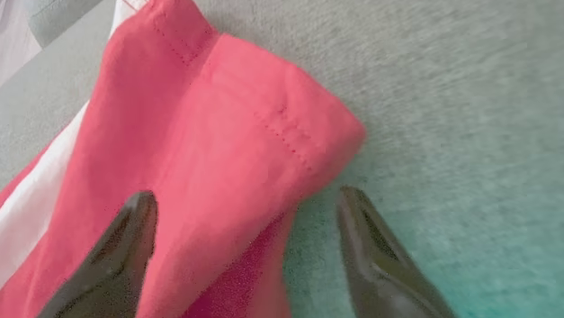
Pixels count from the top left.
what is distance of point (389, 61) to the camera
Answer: About 136 millimeters.
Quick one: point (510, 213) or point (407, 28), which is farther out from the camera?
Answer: Point (407, 28).
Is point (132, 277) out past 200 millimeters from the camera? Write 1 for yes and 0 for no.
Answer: 0
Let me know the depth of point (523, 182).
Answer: About 105 millimeters.
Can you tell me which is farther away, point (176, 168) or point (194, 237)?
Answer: Point (176, 168).
